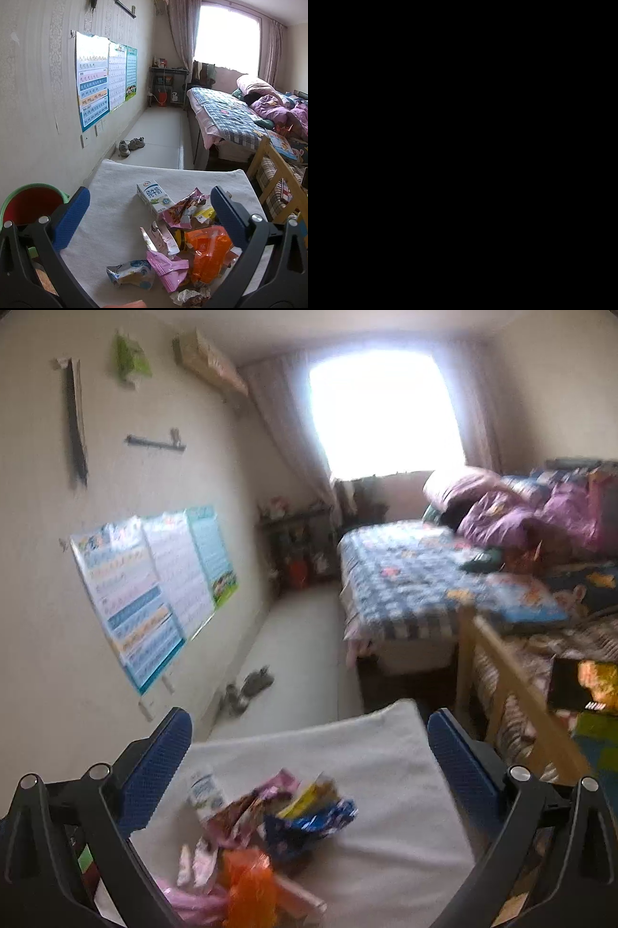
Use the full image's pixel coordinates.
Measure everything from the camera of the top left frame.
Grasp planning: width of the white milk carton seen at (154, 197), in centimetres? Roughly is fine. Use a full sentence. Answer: To fit around the white milk carton seen at (154, 197), the fingers should spread 6 cm.
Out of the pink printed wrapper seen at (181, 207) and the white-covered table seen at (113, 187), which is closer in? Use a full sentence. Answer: Comparing the pink printed wrapper seen at (181, 207) with the white-covered table seen at (113, 187), the nearer to the camera is the pink printed wrapper.
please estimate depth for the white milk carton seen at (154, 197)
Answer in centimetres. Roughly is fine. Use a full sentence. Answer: The distance between the lens and the white milk carton seen at (154, 197) is 35 cm.
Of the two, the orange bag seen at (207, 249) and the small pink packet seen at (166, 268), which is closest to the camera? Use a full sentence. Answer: Between the orange bag seen at (207, 249) and the small pink packet seen at (166, 268), the one closer to the camera is the small pink packet.
